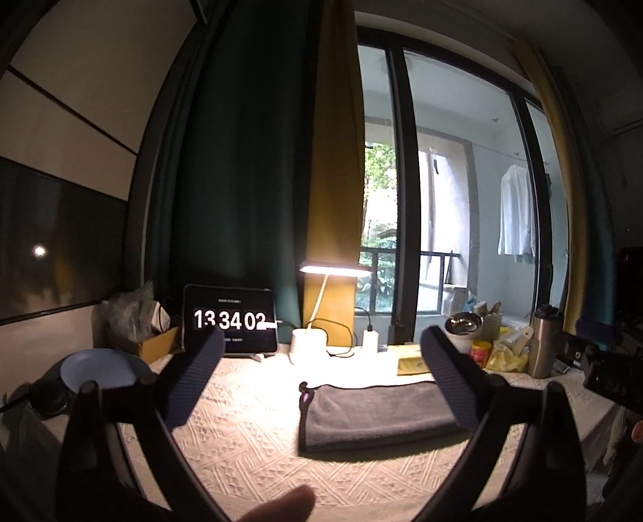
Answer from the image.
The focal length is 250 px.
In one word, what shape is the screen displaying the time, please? Rectangular
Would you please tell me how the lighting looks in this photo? The lamp brightly lights the middle of the table, while the edges of the room are quite dark.
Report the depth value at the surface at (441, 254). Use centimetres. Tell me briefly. From the lens, the surface at (441, 254) is about 244.6 cm away.
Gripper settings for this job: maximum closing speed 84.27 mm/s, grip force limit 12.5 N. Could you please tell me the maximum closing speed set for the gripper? 84.27 mm/s
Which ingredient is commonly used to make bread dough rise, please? Yeast
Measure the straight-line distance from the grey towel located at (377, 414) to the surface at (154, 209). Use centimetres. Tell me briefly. The grey towel located at (377, 414) and the surface at (154, 209) are 71.6 cm apart.
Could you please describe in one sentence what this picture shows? A gripper's two dark jaws reach over a cloth-covered table holding a folded grey cloth, a lit lamp and a digital clock display, with curtains and a glass door behind.
